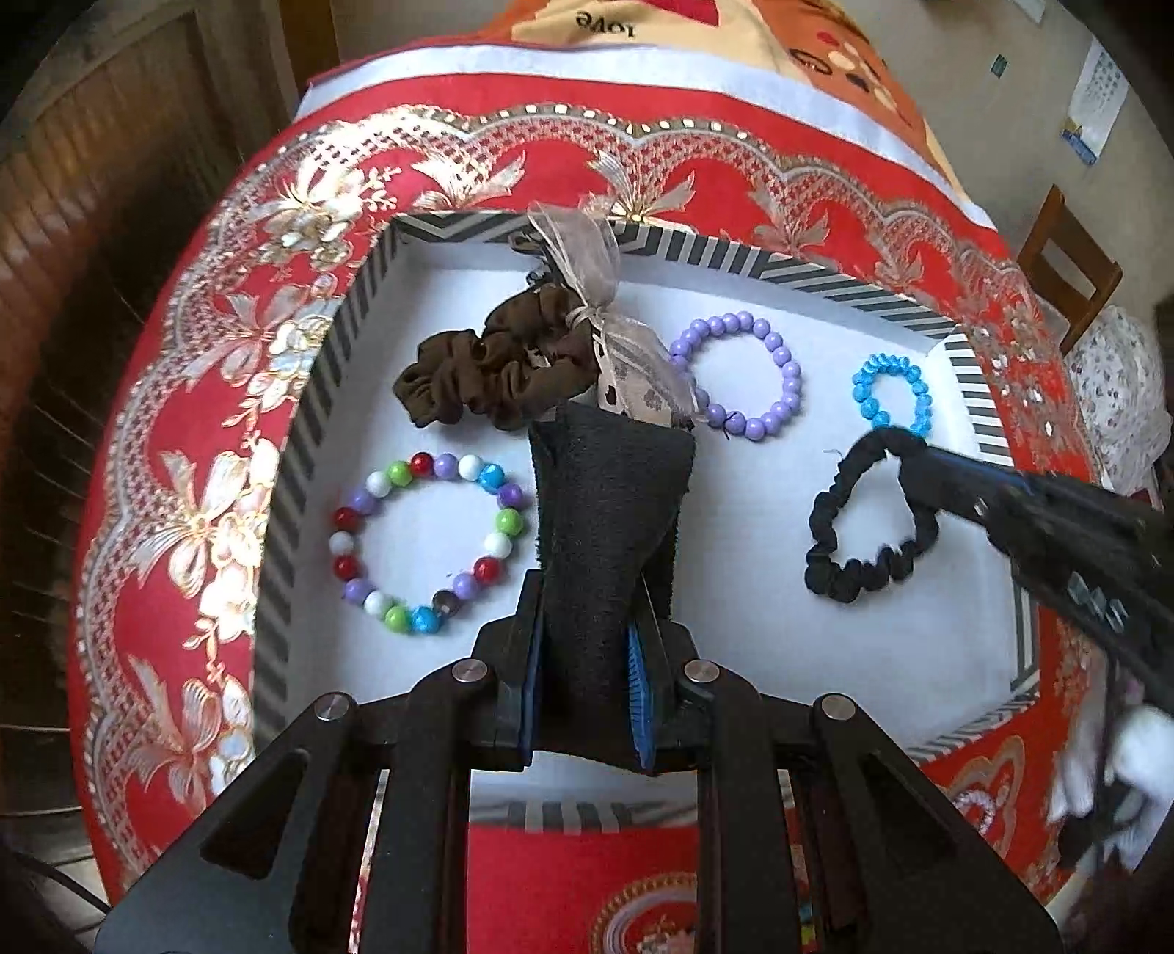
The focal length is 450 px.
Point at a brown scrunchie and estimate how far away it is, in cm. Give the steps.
Position in the image: (486, 376)
Endpoints: (409, 414), (590, 326)
Size in the image = √((590 − 409)² + (414 − 326)²) = 201 px
Actual size ≈ 7.4 cm
Distance = focal length × actual size / size in the image = 450 × 7.4 / 201 = 16.6 cm
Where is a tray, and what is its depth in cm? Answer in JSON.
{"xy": [939, 654], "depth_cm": 15.9}
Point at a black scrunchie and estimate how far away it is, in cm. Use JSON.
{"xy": [825, 577], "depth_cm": 15.8}
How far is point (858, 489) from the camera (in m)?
0.18
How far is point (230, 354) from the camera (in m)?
0.18
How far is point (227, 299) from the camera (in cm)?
19.1
